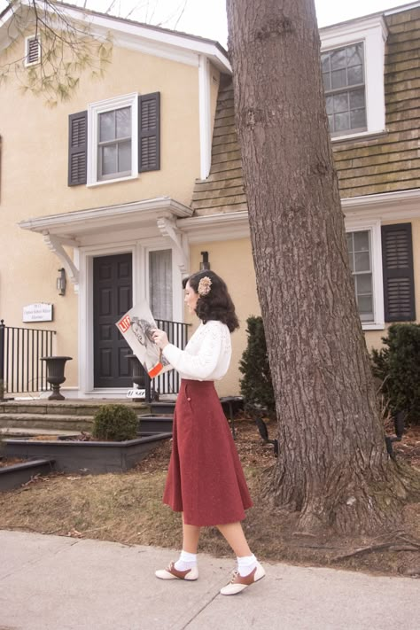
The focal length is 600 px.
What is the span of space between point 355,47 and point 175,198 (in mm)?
3503

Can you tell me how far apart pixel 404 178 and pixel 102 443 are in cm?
508

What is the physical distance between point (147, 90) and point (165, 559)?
26.2 ft

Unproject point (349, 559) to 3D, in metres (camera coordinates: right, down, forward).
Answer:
(0.81, 1.42, 3.49)

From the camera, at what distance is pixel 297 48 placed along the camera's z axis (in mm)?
4176

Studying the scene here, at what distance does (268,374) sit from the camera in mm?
7387

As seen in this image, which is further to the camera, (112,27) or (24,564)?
(112,27)

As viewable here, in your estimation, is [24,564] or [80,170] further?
[80,170]

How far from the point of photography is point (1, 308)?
1030cm

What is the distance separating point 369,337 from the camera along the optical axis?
7.96 meters

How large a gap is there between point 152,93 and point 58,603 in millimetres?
8295

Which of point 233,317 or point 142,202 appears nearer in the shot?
point 233,317

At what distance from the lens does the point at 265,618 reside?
9.45 ft

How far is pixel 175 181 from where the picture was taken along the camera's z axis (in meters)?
9.39

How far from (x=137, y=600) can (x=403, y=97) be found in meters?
7.59

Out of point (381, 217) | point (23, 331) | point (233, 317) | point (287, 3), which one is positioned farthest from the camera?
point (23, 331)

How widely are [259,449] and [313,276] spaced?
8.29 ft

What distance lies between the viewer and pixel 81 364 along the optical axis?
9594mm

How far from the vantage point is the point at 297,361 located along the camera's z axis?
4004 mm

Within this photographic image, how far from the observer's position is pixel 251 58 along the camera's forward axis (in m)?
4.24

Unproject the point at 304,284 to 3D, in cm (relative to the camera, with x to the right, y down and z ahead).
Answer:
(63, -20, 402)

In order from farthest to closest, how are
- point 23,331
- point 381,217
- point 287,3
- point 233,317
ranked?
point 23,331 → point 381,217 → point 287,3 → point 233,317

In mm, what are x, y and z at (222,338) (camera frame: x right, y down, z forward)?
(72, 134, 3354)
